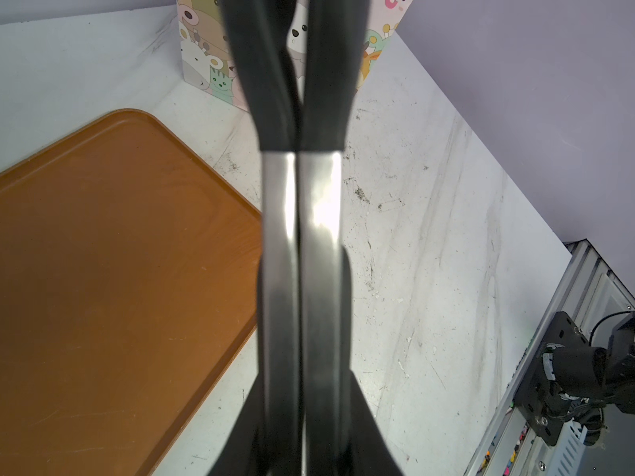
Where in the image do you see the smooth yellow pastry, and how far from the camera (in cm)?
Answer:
not in the image
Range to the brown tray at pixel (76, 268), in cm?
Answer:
24.2 centimeters
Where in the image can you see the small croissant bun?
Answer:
no small croissant bun in view
